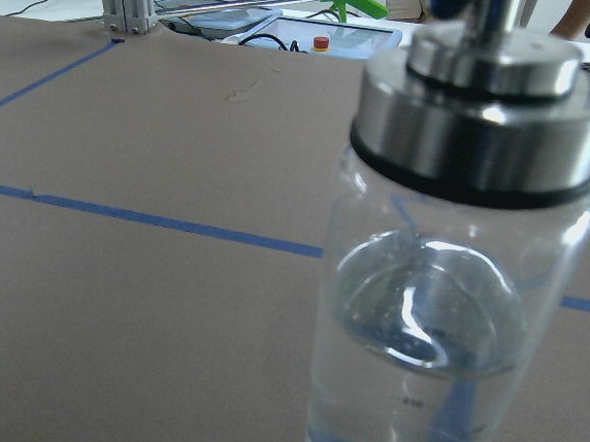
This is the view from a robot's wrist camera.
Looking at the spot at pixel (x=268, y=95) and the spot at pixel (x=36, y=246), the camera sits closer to the spot at pixel (x=36, y=246).
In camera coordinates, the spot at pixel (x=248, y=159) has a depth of sixteen inches.
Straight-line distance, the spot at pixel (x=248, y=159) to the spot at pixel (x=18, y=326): eight inches.
